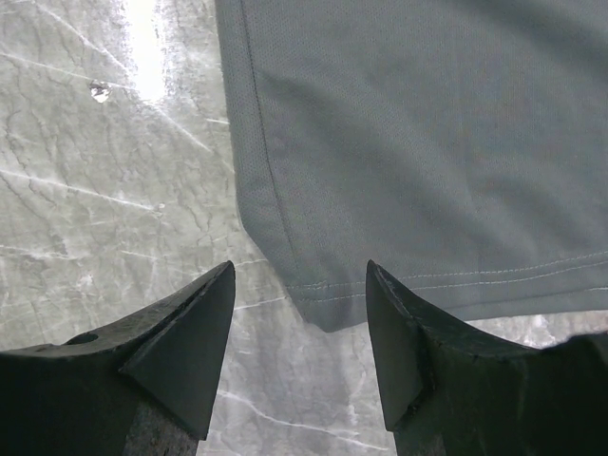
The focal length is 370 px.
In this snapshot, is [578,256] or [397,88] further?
[578,256]

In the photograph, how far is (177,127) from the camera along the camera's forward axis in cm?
17.8

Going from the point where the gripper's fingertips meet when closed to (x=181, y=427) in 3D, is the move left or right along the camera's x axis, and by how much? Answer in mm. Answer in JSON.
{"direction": "left", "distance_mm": 26}

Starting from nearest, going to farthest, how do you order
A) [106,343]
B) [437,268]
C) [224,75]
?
[106,343] < [224,75] < [437,268]

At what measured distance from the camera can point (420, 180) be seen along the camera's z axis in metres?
0.196

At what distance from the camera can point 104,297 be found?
18.7 centimetres

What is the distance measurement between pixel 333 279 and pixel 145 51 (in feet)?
0.470

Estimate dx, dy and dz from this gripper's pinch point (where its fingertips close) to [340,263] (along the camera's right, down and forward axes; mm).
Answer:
(21, 1, 49)

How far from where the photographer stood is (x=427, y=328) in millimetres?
82

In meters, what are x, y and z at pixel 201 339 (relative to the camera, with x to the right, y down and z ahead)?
(-0.031, 0.032, 0.106)

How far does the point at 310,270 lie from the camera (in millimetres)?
197

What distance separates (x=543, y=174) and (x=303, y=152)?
0.133 metres

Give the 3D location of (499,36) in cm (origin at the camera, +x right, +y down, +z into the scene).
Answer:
(9.5, -9.6, 18.8)

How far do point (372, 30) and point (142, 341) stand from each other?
172mm

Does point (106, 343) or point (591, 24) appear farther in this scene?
point (591, 24)

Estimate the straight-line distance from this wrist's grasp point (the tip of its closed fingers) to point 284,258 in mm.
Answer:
45

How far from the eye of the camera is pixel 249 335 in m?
0.199

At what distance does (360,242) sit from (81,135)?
0.145 metres

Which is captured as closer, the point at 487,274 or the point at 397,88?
the point at 397,88

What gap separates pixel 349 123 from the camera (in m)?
0.187

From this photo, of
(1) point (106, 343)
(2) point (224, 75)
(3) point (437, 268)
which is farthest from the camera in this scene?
(3) point (437, 268)

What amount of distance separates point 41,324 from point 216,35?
166mm

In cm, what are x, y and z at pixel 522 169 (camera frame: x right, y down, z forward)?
(11.5, -3.1, 20.2)

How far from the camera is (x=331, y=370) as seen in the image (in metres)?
0.209

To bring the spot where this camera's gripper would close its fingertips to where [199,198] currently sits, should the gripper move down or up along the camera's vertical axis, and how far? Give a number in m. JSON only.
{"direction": "up", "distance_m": 0.032}

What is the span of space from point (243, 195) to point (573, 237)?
0.188m

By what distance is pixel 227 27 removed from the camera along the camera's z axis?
0.173 metres
